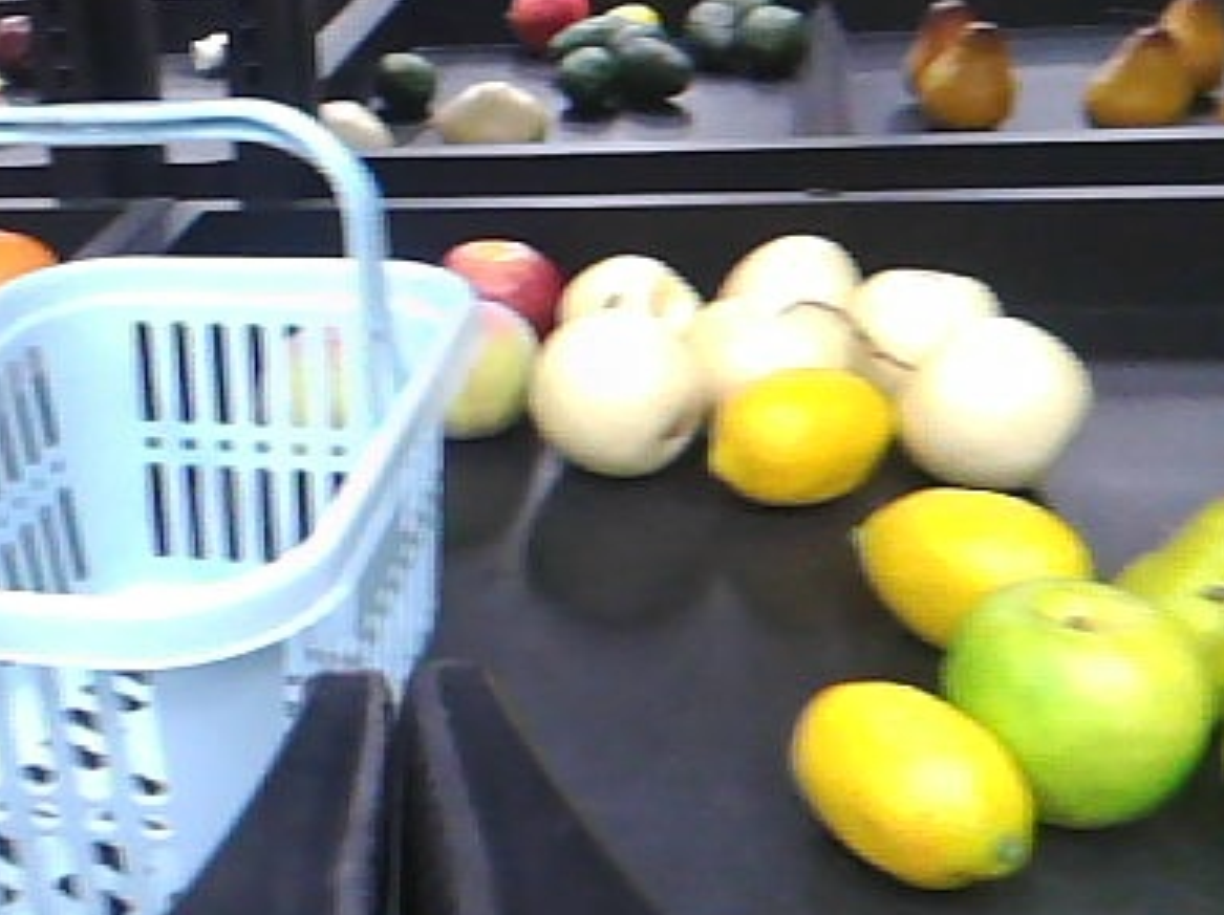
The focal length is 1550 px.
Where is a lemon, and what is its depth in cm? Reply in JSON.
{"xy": [914, 787], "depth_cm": 47.7}
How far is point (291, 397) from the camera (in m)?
0.644
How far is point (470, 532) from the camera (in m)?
0.736
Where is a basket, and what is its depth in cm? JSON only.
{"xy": [146, 536], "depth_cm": 68.3}
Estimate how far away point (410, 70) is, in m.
1.468
